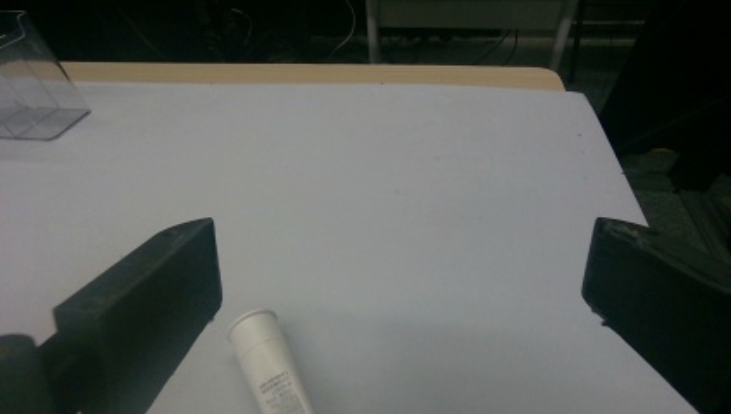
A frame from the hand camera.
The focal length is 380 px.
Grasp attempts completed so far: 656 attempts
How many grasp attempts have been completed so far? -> So far, 656 grasp attempts have been completed.
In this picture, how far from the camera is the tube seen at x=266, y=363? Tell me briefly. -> Maybe 17.1 centimeters.
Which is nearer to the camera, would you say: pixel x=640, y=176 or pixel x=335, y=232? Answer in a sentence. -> It's pixel x=335, y=232.
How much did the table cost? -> The photo can't tell me that.
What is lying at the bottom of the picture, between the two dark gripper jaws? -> It is a white tube with small printed text on it.
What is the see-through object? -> It looks like a clear plastic box or holder.
